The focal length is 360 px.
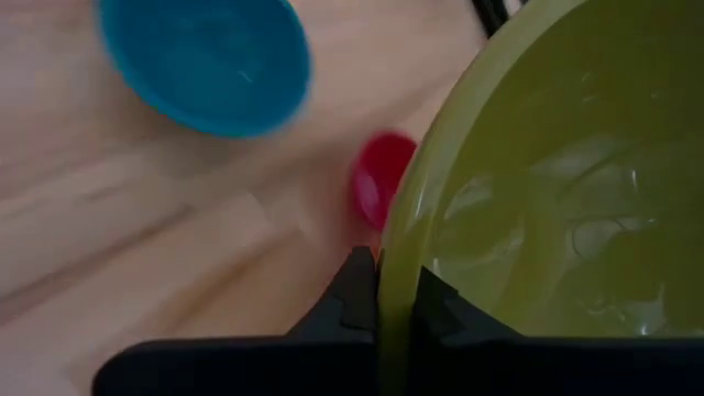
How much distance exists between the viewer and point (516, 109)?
0.395ft

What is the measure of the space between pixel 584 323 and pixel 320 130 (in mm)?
302

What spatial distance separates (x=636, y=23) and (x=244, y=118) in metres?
0.257

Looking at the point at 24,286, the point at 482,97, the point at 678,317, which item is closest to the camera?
the point at 482,97

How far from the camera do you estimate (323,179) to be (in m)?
0.381

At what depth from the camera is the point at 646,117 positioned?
137mm

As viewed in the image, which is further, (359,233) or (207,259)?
(359,233)

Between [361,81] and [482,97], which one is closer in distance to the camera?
[482,97]

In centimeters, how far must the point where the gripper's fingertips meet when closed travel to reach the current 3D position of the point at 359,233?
28.9

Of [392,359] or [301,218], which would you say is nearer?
[392,359]

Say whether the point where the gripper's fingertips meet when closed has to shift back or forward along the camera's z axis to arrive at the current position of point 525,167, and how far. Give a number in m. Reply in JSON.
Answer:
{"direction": "forward", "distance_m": 0.025}

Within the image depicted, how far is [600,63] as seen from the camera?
0.400 feet

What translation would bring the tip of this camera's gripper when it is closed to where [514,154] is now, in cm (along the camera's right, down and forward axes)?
(4.8, -3.6, 2.0)

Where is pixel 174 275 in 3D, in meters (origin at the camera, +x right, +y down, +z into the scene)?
(-0.142, 0.059, 0.280)

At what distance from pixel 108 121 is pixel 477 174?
0.905 ft

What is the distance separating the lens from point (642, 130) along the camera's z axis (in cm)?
14.0

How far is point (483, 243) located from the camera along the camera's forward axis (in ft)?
0.442

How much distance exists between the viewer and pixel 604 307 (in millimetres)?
151

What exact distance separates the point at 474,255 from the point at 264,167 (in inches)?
9.88

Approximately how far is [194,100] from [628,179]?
297 mm

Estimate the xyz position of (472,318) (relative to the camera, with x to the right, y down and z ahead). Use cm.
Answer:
(2.1, 2.1, 6.3)

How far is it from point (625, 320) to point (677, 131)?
81 millimetres

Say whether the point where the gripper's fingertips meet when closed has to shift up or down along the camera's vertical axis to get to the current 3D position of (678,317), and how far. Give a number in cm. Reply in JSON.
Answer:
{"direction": "down", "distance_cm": 3.1}

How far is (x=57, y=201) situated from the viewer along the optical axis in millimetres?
243

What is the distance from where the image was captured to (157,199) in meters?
0.281

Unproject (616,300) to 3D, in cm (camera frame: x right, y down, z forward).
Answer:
(11.3, 4.3, 15.2)

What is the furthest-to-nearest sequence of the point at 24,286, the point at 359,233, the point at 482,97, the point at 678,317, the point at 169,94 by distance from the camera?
the point at 359,233 → the point at 169,94 → the point at 24,286 → the point at 678,317 → the point at 482,97
